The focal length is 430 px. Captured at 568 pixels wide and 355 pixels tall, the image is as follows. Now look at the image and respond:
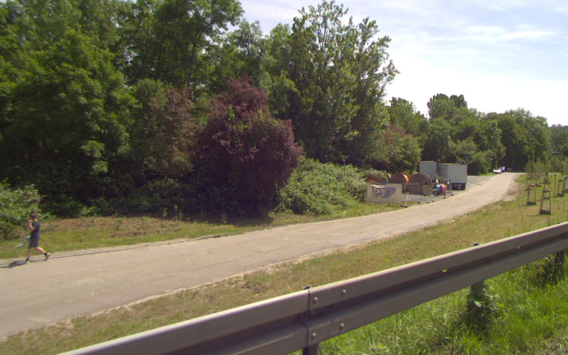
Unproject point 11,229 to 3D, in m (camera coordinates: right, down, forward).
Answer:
(-11.67, 2.12, 18.89)

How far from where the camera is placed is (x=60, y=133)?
23792 millimetres

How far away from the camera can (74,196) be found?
26.2 metres

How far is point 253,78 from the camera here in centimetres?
3337

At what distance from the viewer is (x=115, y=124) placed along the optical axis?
2781 cm

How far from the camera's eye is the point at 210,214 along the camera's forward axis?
89.2 ft

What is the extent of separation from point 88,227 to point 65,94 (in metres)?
8.60

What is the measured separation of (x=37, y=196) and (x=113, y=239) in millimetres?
7731

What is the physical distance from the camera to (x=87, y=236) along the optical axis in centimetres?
2022

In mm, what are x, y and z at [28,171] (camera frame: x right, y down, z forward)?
(-14957, -330, 25665)

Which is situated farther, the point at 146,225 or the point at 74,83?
the point at 74,83

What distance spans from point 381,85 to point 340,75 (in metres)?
7.79

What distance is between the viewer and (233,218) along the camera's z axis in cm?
2719

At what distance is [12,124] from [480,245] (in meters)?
25.3

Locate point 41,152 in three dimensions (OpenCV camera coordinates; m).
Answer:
(-15.28, -1.51, 27.54)

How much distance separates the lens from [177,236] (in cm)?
2108

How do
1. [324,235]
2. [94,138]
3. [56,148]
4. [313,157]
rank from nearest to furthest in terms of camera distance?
1. [324,235]
2. [94,138]
3. [56,148]
4. [313,157]

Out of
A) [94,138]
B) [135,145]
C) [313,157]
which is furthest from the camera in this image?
[313,157]

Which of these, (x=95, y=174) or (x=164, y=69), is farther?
(x=164, y=69)

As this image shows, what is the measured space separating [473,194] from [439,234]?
27.9 metres

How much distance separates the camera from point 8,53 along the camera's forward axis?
33.3 m

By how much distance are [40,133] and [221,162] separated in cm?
1059

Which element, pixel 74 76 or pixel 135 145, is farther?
pixel 135 145
